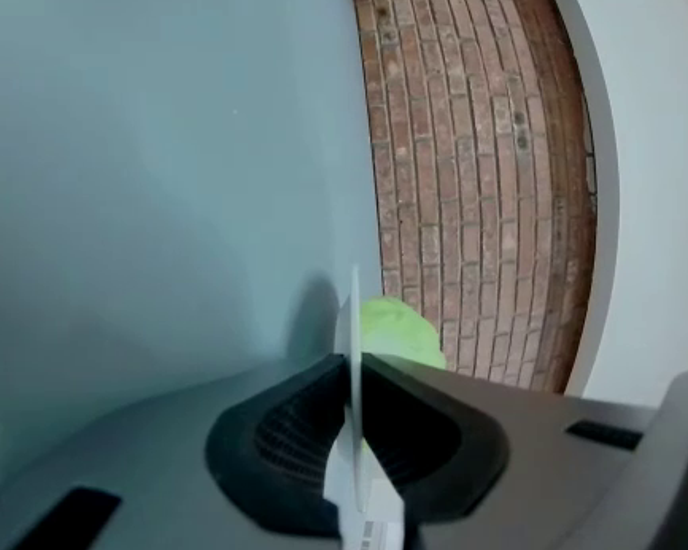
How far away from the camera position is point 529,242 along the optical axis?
57.1cm

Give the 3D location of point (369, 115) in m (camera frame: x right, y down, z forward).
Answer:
(0.068, -0.428, 0.555)

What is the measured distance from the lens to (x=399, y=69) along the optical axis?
1.636 ft

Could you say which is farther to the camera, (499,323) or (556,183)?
(499,323)

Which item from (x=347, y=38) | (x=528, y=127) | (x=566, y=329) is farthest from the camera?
(x=566, y=329)

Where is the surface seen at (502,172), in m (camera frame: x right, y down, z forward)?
(0.430, -0.266, 0.533)

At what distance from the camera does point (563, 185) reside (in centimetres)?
50.1

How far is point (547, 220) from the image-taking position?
54.2 centimetres

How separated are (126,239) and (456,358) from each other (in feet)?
2.73

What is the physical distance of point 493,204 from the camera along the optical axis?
0.56 meters

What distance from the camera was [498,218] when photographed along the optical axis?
572 mm

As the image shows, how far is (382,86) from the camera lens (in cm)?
52.4

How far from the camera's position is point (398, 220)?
0.63m

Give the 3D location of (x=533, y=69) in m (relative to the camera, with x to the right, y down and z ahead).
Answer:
(0.541, -0.563, 0.413)

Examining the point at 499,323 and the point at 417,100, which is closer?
the point at 417,100

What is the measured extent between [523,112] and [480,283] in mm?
505

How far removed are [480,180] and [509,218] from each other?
0.14 m

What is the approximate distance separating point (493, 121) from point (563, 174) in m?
0.26

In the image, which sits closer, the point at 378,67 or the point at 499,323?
the point at 378,67

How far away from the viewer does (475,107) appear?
0.49 m

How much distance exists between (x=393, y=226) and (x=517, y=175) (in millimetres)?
377

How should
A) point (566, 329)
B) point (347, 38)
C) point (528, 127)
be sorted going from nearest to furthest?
point (347, 38) → point (528, 127) → point (566, 329)

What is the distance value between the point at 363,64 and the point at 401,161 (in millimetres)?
306
